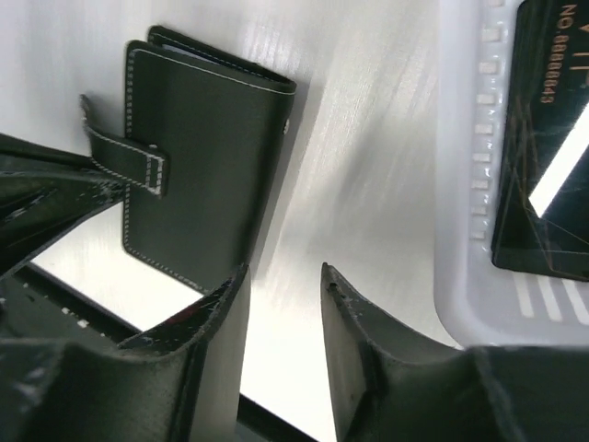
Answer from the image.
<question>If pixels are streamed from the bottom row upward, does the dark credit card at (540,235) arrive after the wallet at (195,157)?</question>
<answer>No.</answer>
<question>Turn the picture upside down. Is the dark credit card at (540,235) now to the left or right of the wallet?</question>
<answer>Left.</answer>
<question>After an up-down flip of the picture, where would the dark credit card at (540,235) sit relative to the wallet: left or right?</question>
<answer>Right.</answer>
